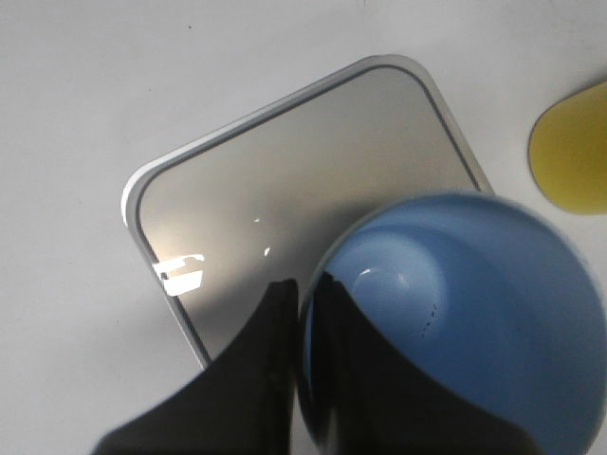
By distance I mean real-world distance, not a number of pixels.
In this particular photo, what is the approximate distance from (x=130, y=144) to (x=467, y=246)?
0.502 feet

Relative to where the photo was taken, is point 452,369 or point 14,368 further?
point 14,368

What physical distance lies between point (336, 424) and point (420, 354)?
11.5 cm

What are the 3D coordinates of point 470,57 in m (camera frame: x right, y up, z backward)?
(0.087, 0.078, -0.244)

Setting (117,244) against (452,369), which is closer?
(452,369)

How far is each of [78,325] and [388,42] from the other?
0.199m

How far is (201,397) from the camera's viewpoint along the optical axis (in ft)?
0.226

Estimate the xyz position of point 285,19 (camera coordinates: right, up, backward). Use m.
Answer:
(-0.010, 0.093, -0.232)

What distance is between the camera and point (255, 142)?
0.187 m

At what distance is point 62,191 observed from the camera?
210mm

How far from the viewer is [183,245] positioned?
0.181 m

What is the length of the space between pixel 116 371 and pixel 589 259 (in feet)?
0.785

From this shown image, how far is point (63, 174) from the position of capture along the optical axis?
0.691 ft

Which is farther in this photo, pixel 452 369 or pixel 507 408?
pixel 452 369

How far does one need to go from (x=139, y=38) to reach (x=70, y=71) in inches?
1.37

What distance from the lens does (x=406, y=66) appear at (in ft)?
0.777

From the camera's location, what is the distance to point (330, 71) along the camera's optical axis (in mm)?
231

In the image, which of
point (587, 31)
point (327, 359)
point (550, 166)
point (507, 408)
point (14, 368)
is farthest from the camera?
point (587, 31)

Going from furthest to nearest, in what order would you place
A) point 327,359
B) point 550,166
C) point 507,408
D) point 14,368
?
point 550,166 → point 14,368 → point 507,408 → point 327,359

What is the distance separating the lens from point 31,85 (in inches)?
8.34

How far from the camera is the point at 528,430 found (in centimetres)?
13.6

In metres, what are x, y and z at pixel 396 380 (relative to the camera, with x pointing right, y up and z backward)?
(0.015, -0.028, -0.074)

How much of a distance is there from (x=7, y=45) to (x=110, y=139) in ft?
0.204
